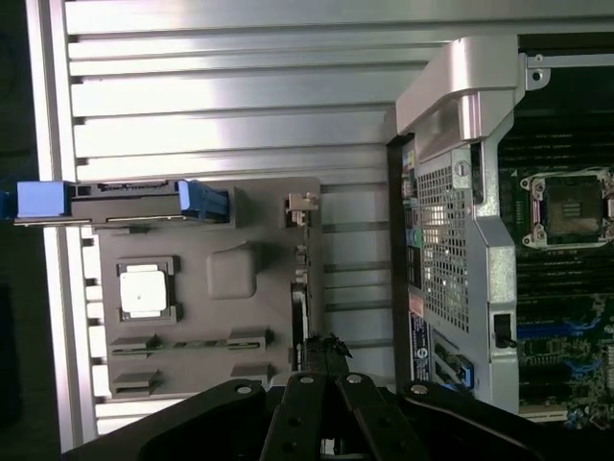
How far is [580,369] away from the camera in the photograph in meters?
0.365

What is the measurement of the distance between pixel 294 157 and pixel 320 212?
0.203 feet

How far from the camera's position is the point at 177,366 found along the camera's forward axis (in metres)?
0.372

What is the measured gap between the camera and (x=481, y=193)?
0.751 ft

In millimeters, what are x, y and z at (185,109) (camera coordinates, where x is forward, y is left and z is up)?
(374, 120, 124)

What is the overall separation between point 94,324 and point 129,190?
0.736 feet

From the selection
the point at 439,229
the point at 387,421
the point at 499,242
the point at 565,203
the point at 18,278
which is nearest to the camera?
the point at 387,421

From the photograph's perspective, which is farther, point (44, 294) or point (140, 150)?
point (44, 294)

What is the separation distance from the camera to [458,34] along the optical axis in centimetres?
37.6

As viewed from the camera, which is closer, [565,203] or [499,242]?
[499,242]

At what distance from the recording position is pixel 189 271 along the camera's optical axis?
370 millimetres

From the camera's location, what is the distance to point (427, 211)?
12.04 inches

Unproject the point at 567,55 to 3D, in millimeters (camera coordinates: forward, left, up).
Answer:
(213, -149, 102)

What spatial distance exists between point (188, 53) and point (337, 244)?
24.1 centimetres

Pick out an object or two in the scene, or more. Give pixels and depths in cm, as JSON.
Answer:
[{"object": "gpu", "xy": [299, 288], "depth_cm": 30.5}]

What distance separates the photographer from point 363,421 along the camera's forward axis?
0.276 feet

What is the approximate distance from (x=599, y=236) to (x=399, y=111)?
9.49 inches

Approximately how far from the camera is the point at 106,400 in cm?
38.1
